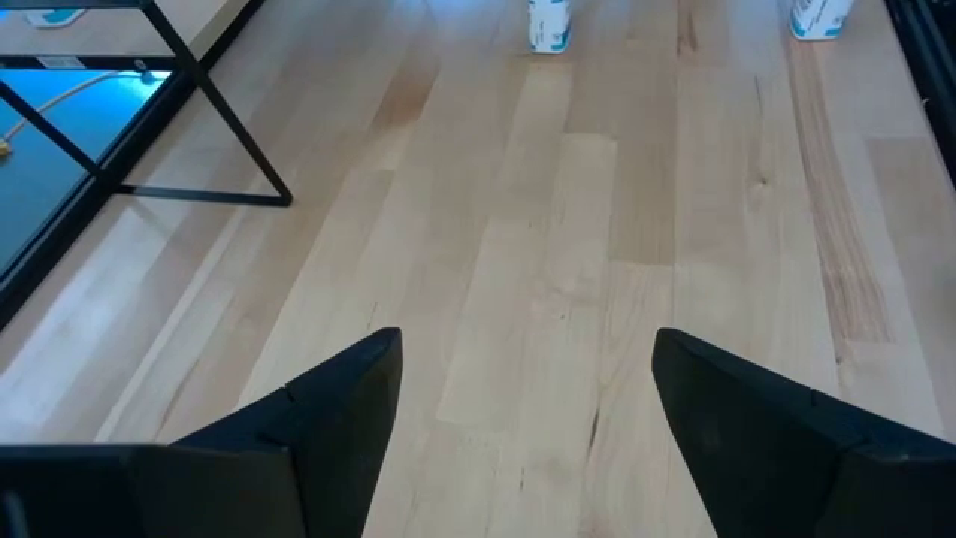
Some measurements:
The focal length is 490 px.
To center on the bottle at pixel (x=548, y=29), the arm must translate right.
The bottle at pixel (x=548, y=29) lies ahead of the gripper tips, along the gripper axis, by 17in.
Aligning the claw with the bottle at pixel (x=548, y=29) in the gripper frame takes 2in to the right and 5in up.
